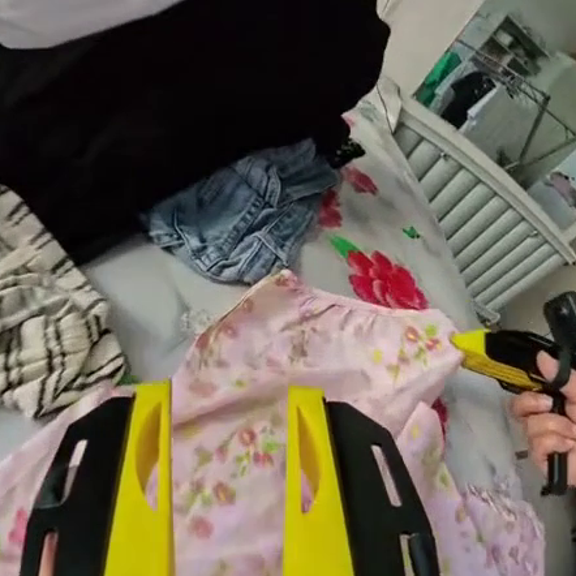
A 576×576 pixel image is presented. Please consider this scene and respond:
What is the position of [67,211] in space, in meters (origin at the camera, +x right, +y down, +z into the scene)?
(-0.202, -0.082, 0.309)

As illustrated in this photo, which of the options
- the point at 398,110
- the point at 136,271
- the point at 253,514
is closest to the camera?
the point at 253,514

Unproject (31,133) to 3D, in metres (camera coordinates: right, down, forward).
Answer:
(-0.219, -0.154, 0.273)

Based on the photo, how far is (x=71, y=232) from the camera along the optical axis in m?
0.311

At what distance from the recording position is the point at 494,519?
30.9 centimetres

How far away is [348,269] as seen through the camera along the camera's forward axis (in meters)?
0.492

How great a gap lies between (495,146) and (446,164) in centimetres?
125.6

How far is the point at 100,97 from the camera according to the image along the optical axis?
0.299 metres

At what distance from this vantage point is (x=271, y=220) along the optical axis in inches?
17.34

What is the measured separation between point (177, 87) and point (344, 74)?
0.784ft

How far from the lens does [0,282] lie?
8.99 inches

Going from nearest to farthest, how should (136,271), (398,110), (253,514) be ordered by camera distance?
1. (253,514)
2. (136,271)
3. (398,110)

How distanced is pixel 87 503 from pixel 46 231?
29.4 cm

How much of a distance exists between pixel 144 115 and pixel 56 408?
27.9cm

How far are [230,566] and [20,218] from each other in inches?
12.98

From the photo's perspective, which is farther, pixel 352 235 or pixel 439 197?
pixel 439 197

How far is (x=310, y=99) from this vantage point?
17.84 inches

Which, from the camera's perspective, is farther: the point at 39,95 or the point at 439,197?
the point at 439,197

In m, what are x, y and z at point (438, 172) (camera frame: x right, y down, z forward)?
(0.635, -0.508, 1.504)

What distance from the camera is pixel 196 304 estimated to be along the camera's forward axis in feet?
1.120

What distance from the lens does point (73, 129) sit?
295mm

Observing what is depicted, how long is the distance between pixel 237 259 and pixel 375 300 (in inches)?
7.46

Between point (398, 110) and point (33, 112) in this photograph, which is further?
point (398, 110)
